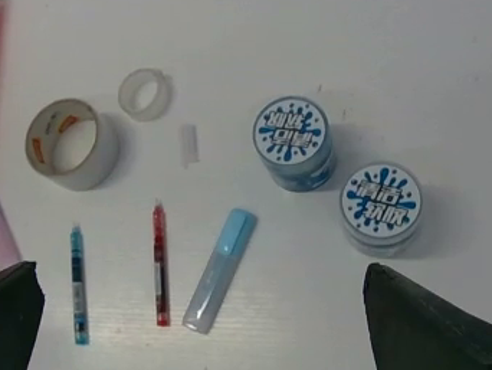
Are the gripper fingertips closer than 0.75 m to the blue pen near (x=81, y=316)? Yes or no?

Yes

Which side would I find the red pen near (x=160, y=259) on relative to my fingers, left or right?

left

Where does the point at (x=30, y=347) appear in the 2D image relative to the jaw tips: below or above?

Below

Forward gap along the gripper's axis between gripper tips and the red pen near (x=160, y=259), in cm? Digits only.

22.5

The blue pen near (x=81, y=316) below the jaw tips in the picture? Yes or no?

Yes

